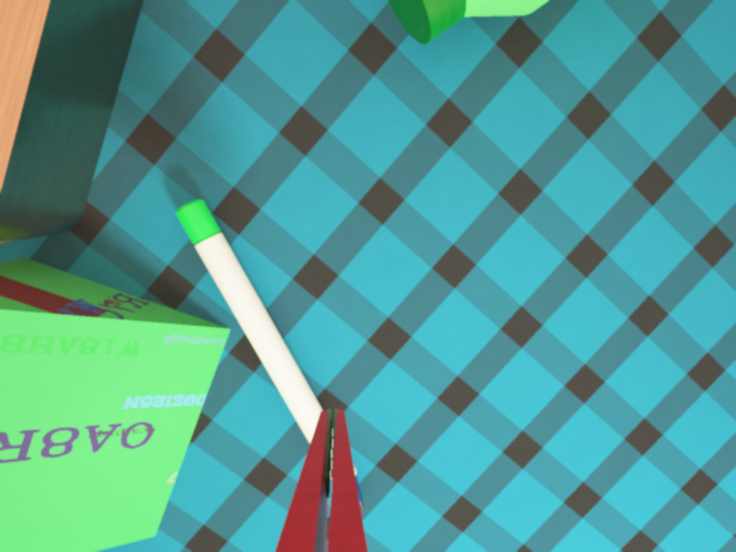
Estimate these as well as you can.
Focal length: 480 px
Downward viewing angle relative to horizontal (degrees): 79
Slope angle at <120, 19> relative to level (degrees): 90
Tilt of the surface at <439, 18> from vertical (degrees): 34
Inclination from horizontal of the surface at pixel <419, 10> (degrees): 90
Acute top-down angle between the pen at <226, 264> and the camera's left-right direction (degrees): 63
